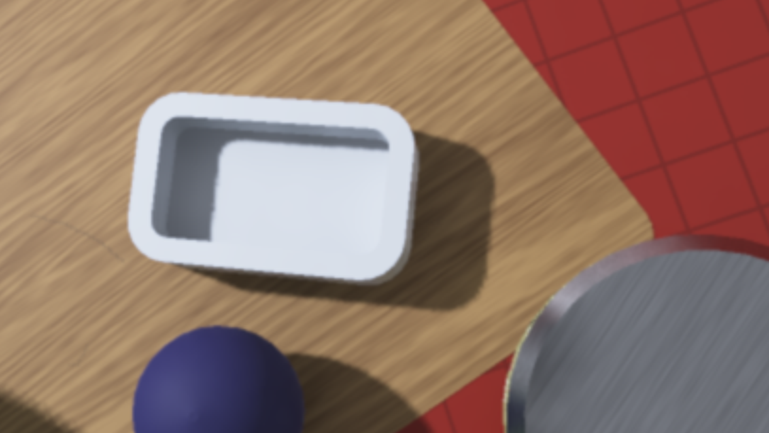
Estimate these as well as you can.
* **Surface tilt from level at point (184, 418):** 7 degrees
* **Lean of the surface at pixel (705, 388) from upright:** 90 degrees
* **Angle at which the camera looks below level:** 80 degrees
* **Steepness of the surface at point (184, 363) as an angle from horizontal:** 37 degrees
